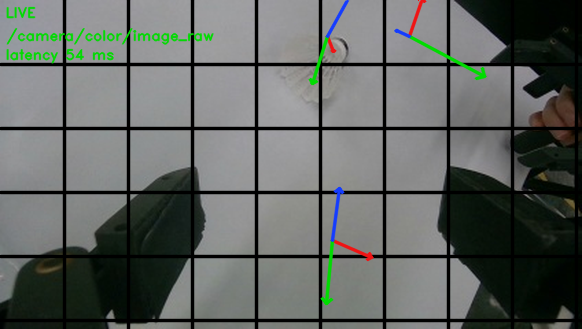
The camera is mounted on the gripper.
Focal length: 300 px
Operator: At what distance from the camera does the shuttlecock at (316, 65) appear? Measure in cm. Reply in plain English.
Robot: 32 centimetres, roughly.
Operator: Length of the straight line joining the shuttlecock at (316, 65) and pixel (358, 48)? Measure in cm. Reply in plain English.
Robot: ~6 centimetres
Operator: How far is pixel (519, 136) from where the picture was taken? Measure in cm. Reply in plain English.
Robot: Close to 33 centimetres.
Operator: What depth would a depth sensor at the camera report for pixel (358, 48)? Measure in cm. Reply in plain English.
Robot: 34 centimetres.
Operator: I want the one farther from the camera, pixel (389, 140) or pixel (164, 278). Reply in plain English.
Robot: Pixel (389, 140) is the more distant one.
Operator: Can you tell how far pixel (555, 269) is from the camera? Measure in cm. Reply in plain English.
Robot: Its depth is about 6 centimetres.
